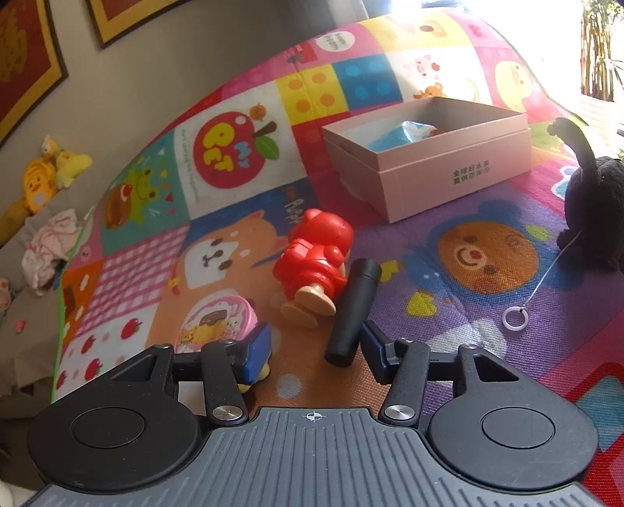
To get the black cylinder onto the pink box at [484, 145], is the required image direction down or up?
Up
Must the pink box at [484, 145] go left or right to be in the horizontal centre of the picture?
Left
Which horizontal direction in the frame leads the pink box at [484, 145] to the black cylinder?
Left
